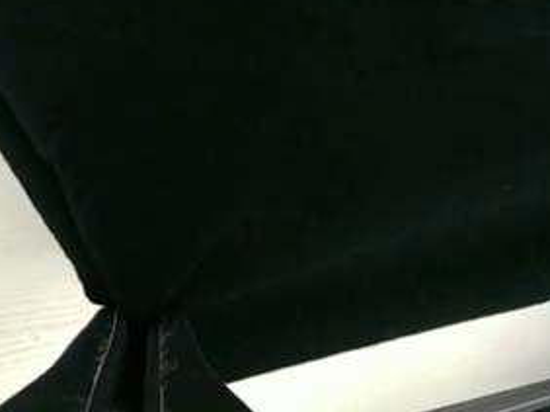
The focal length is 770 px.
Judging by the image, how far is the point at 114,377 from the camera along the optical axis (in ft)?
0.36

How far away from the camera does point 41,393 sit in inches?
3.71

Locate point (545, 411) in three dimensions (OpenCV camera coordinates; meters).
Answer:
(0.201, 0.155, 0.600)

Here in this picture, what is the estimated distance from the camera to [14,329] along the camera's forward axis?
338 mm

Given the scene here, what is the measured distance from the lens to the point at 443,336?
0.51 metres

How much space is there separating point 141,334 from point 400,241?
112 millimetres

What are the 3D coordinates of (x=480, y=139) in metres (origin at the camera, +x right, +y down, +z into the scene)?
(0.062, -0.020, 0.246)

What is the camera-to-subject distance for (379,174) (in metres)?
0.23

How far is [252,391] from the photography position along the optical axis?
43.4 centimetres

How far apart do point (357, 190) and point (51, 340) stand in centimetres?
19.4

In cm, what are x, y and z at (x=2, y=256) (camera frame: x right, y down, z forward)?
(-11.9, 2.2, 32.2)

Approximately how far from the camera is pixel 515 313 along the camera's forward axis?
1.764ft

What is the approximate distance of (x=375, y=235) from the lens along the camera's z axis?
8.77 inches

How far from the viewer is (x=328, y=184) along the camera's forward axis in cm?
22.0
